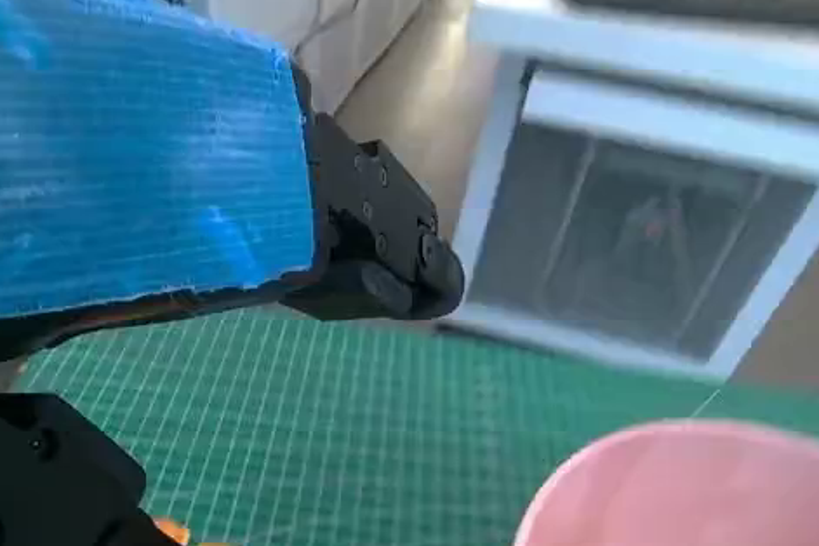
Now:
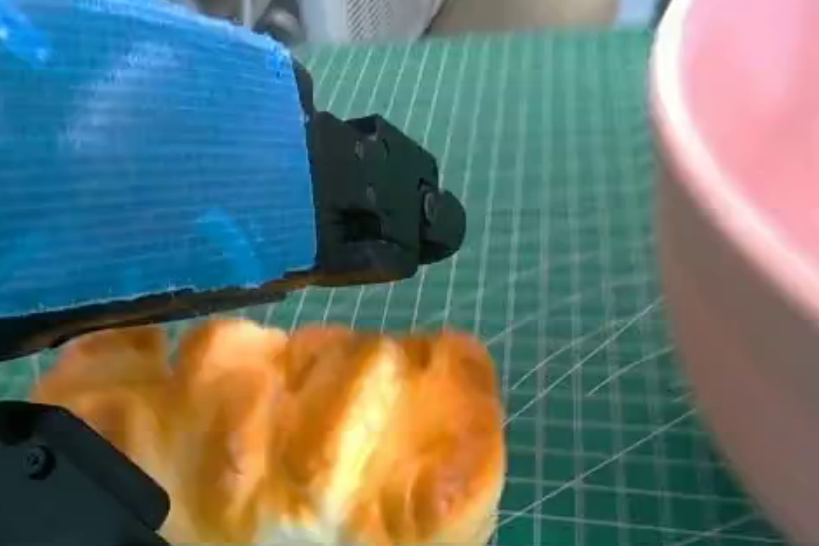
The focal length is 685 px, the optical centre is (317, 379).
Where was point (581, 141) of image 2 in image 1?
[444, 455]
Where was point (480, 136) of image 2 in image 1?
[372, 437]
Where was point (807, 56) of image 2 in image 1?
[588, 504]
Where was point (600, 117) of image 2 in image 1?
[458, 433]
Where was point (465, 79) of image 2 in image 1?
[360, 372]
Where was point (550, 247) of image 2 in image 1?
out of view
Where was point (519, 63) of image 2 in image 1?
[400, 364]
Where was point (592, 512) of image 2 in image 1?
out of view
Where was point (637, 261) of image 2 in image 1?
out of view
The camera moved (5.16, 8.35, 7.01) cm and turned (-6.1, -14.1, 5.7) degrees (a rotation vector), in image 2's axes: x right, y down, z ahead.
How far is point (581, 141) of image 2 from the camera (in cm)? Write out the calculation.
In image 1: (444, 455)
Lens distortion: small
With the camera's turn undone = (444, 455) rotated by (6.1, 14.1, -5.7) degrees = (633, 362)
Disparity in y = 362 - 141 = 221 px
Pixels from centre = 362 - 379 = -17 px
Depth = (focal length * move down - pixels from centre * move ahead) / disparity = (685 * 8.35 - (-17) * 7.01) / 221 = (5719.75 - (-119.17)) / 221 = 5838.92 / 221 = 26.4 cm
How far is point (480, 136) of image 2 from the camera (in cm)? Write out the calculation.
In image 1: (372, 437)
Lens distortion: small
With the camera's turn undone = (372, 437) rotated by (6.1, 14.1, -5.7) degrees = (550, 350)
Disparity in y = 350 - 136 = 214 px
Pixels from centre = 350 - 379 = -29 px
Depth = (focal length * move down - pixels from centre * move ahead) / disparity = (685 * 8.35 - (-29) * 7.01) / 214 = (5719.75 - (-203.29)) / 214 = 5923.04 / 214 = 27.7 cm
